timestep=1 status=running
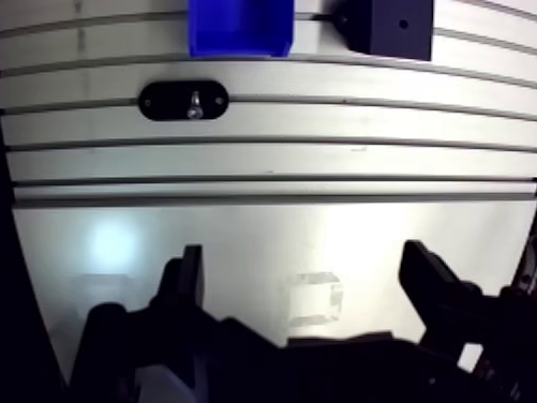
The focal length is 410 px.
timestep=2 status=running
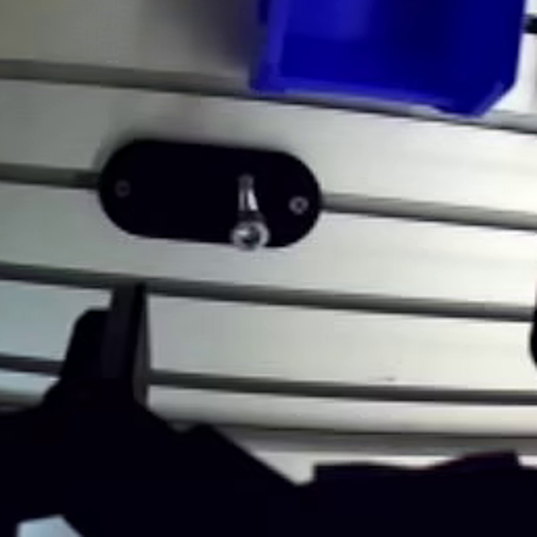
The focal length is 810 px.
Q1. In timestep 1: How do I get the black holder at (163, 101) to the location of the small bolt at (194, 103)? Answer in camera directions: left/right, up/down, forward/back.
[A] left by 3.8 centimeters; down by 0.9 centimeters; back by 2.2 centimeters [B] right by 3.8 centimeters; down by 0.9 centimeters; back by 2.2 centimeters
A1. B

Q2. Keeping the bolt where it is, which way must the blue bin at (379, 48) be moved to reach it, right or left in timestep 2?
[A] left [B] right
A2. A

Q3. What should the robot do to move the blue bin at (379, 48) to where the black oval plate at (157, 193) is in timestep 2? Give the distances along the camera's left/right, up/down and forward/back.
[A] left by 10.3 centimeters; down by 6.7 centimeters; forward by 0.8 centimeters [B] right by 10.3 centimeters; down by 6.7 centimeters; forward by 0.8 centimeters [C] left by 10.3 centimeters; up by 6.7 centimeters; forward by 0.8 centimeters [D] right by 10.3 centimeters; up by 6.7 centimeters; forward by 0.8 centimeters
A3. A

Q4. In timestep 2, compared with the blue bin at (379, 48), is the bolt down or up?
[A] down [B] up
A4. A

